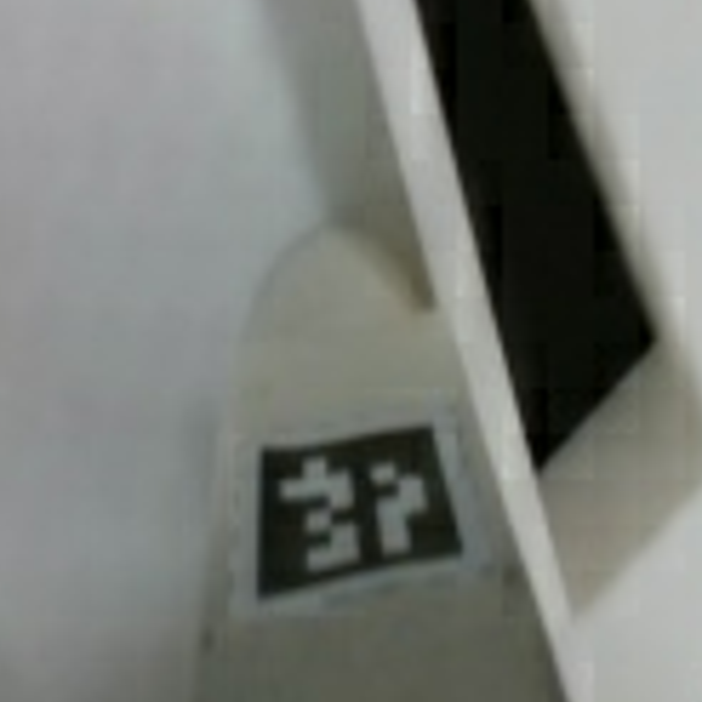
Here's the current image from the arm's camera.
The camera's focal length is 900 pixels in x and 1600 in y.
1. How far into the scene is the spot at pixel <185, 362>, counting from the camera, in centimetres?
12.7 cm
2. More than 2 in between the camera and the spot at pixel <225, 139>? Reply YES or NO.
YES
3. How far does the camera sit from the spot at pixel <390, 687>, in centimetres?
7.1 cm
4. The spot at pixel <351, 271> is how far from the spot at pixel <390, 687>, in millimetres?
56 mm
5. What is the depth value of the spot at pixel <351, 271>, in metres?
0.122 m
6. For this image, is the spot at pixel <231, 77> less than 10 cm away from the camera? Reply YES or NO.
NO
